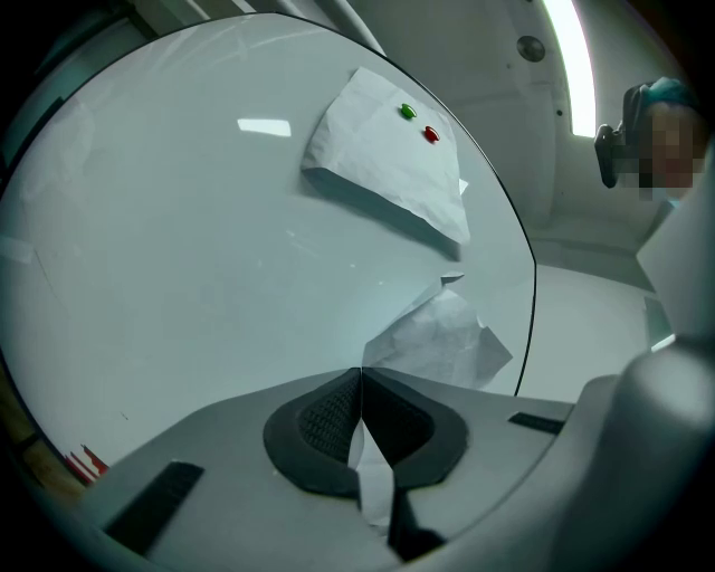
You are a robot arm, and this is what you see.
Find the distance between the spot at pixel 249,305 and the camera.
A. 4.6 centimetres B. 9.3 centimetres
B
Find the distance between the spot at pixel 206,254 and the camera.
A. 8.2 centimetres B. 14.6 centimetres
A
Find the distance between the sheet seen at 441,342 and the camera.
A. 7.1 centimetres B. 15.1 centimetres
B
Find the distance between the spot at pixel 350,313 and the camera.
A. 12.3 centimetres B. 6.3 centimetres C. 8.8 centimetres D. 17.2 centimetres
A
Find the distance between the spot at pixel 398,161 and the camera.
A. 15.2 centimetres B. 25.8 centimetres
A
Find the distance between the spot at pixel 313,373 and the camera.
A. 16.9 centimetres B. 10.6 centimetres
B
